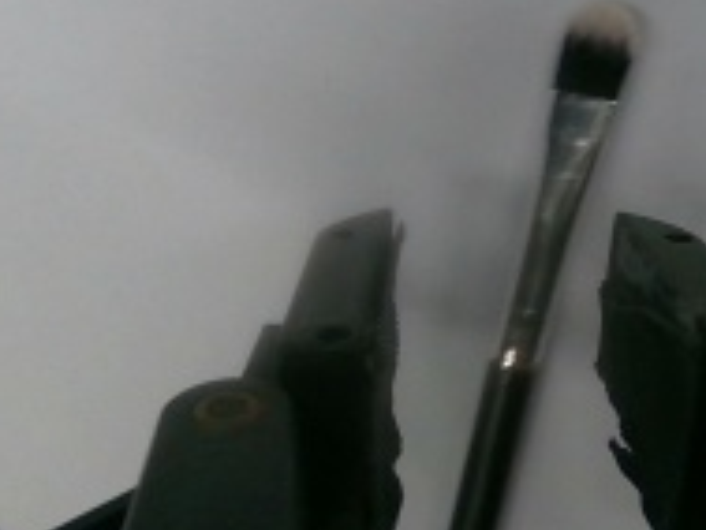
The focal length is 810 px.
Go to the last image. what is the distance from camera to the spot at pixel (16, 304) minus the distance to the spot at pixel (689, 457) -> 6.3 centimetres
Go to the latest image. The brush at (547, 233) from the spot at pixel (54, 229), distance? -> 7.7 centimetres
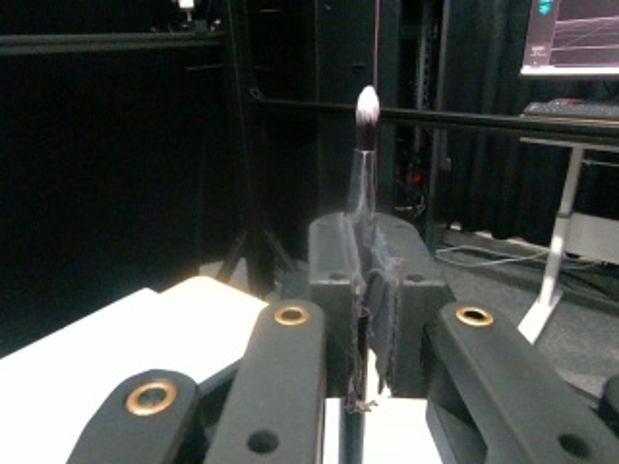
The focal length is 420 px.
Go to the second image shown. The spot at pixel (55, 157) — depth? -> 109.1 centimetres
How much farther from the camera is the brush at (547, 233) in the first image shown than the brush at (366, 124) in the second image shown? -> 3.0 centimetres
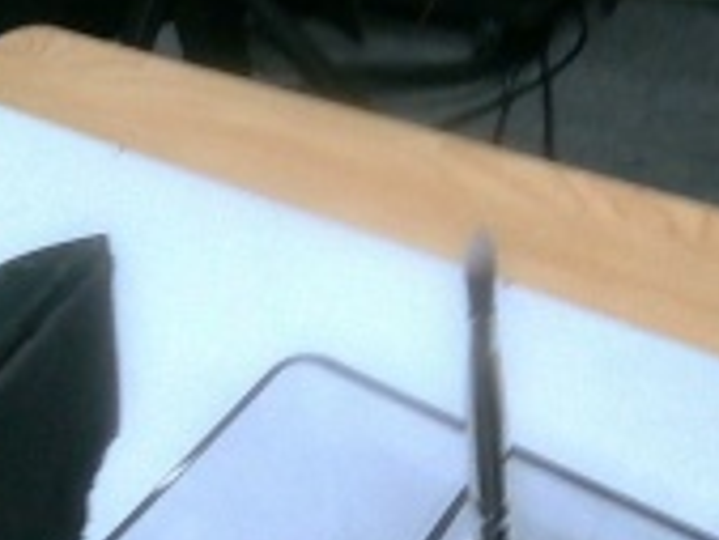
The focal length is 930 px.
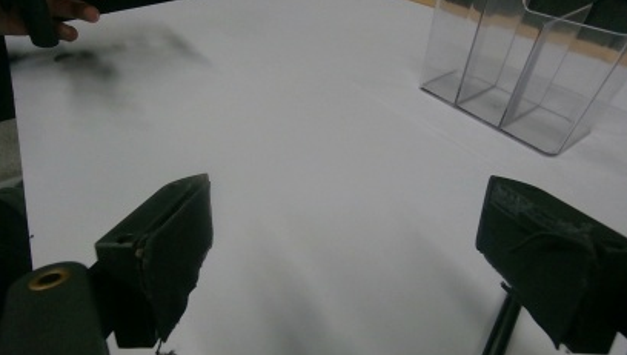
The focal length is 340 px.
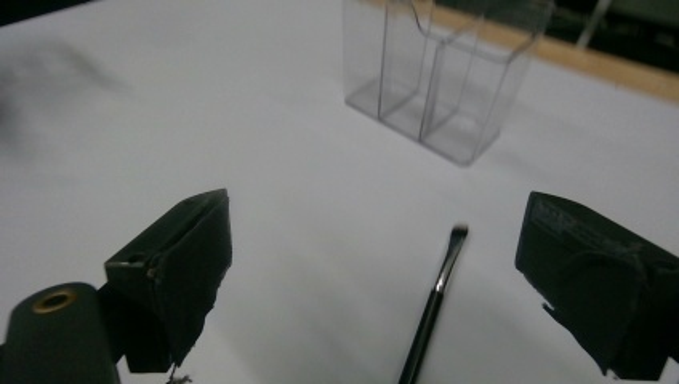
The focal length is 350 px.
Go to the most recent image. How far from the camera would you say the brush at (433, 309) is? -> 19.0 centimetres
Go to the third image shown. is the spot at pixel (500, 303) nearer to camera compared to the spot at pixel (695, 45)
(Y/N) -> Y
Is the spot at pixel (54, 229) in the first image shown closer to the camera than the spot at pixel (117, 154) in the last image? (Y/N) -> Y
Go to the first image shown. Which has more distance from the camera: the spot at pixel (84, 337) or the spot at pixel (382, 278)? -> The spot at pixel (84, 337)
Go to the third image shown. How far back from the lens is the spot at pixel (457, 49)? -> 168.4 centimetres
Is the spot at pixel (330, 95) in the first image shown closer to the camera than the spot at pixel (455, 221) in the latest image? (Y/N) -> Y
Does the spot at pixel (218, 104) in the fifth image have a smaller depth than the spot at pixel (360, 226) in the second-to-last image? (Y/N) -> N
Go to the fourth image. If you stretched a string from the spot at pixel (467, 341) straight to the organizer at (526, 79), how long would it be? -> 17.6 centimetres
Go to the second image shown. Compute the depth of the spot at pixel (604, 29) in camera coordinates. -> 121.2 centimetres
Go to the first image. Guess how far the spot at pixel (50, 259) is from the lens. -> 13.3 centimetres
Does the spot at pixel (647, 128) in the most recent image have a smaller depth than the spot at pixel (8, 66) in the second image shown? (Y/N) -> Y
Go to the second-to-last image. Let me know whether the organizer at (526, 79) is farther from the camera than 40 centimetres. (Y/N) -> N
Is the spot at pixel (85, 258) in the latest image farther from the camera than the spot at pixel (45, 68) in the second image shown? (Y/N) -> N
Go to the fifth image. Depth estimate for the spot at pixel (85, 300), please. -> 6.0 centimetres
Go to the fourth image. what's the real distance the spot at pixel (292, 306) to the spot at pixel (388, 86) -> 22.7 centimetres
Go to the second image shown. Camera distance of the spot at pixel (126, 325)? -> 56.0 centimetres
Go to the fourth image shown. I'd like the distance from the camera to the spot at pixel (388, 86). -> 31.5 centimetres
